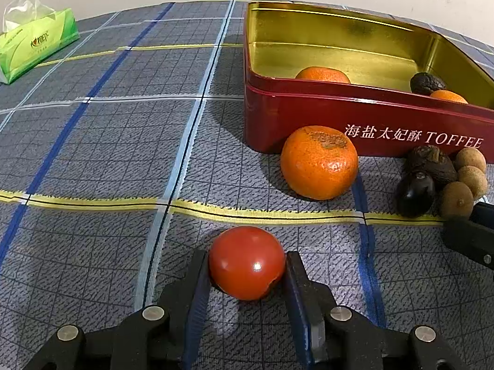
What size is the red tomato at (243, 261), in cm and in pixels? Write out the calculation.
Actual size ≈ 2.9 cm
Edges: (211, 245), (279, 279)
Apparent size = √((279 - 211)² + (279 - 245)²) = 76 px
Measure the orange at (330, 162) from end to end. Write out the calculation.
Actual size ≈ 4.0 cm
Edges: (280, 162), (358, 162)
Apparent size = 358 - 280 = 78 px
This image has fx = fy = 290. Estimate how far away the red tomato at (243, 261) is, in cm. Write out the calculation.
Depth = focal length × actual size / apparent size = 290 × 2.9 / 76 = 11.1 cm
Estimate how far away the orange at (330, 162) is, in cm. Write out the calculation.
Depth = focal length × actual size / apparent size = 290 × 4.0 / 78 = 14.9 cm
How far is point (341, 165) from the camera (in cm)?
13.5
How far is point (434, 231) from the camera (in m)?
0.14
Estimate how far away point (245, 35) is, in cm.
18.2
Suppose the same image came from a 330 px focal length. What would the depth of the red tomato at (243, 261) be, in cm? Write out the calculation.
Depth = focal length × actual size / apparent size = 330 × 2.9 / 76 = 12.6 cm
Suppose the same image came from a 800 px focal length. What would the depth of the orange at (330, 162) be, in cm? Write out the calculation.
Depth = focal length × actual size / apparent size = 800 × 4.0 / 78 = 41.0 cm
